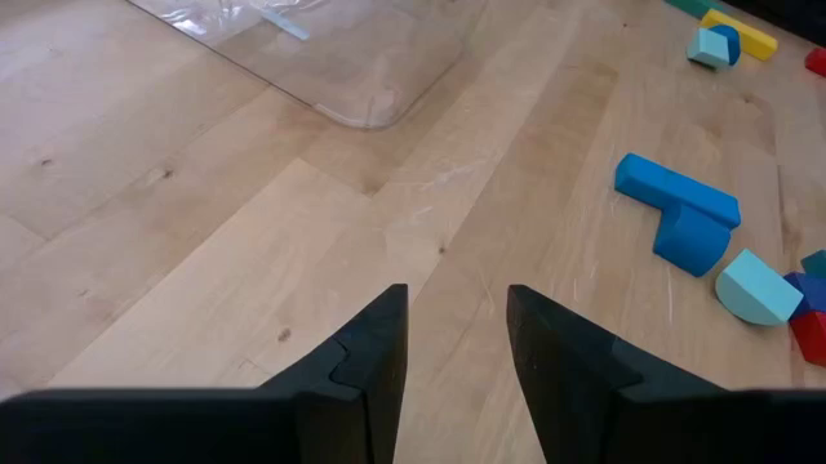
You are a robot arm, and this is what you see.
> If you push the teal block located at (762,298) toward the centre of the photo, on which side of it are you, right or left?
Right.
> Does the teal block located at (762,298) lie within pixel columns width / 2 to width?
Yes.
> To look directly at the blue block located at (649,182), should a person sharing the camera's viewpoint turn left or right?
Right.
